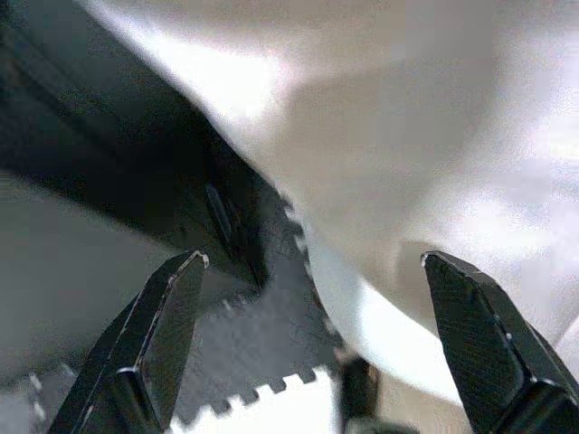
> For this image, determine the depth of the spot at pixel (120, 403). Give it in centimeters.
6.6
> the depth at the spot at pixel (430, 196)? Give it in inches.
4.3
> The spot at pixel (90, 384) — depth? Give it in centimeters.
6.5
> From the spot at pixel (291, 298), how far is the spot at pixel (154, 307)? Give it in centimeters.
54.0
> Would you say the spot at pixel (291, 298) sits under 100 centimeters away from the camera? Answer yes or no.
yes
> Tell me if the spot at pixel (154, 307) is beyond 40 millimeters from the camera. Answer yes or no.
yes
